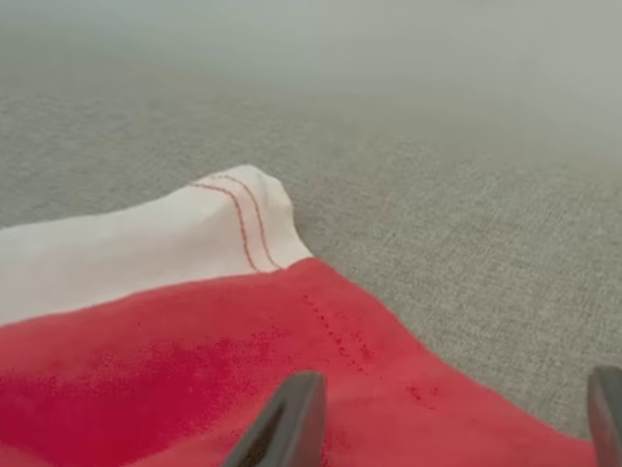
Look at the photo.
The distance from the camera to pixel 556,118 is 29 centimeters.
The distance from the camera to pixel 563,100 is 28 centimeters.
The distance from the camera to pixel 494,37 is 28 centimeters.
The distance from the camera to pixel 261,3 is 32 centimeters.
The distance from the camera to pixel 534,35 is 27 centimeters.
